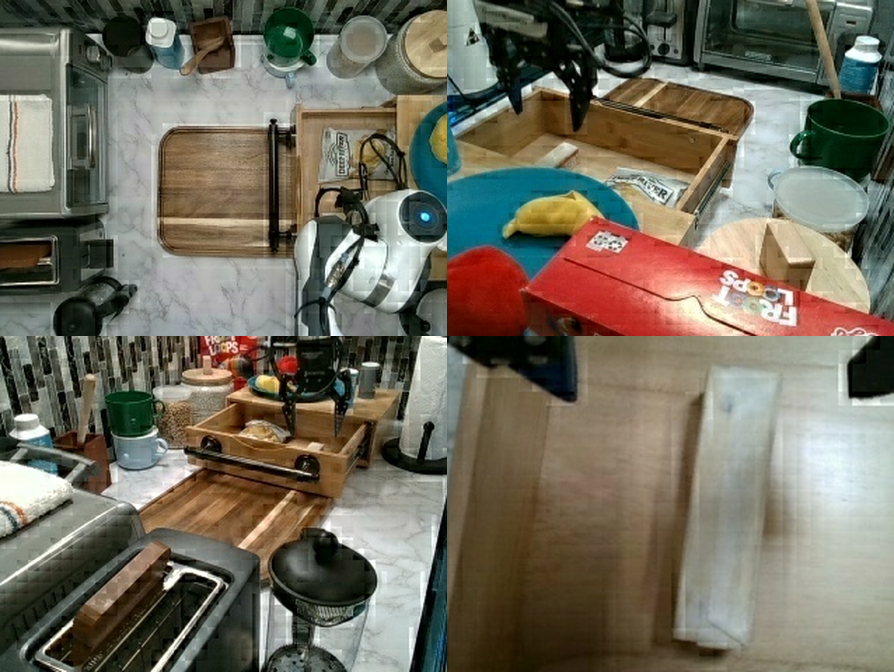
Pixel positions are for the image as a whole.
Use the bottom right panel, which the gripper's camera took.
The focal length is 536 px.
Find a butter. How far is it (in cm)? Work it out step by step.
Position in the image: (729, 506)
Endpoints: (709, 648), (742, 368)
Span in the image = sqrt((742 - 709)^2 + (648 - 368)^2) = 282 px
True span ≈ 11.9 cm
Distance = focal length * true span / span in the image = 536 * 11.9 / 282 = 22.6 cm
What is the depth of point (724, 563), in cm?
22.1
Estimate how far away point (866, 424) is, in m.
0.251
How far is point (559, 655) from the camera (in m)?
0.255
